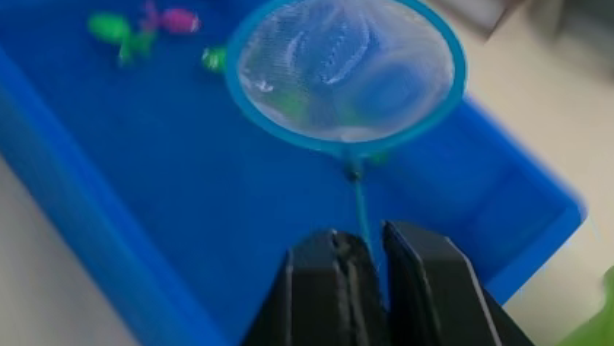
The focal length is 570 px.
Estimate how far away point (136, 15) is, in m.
0.337
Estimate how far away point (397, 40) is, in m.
0.193
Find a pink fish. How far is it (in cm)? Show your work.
Pixel: (174, 21)
Edges: (144, 14), (200, 24)
Apparent size = √((200 − 144)² + (24 − 14)²) = 57 px
Physical size ≈ 3.3 cm
Distance from the camera = focal length × physical size / apparent size = 570 × 3.3 / 57 = 33.0 cm
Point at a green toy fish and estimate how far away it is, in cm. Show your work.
Pixel: (110, 28)
Edges: (87, 25), (150, 54)
Apparent size = √((150 − 87)² + (54 − 25)²) = 69 px
Physical size ≈ 3.7 cm
Distance from the camera = focal length × physical size / apparent size = 570 × 3.7 / 69 = 30.6 cm
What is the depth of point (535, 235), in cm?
28.8
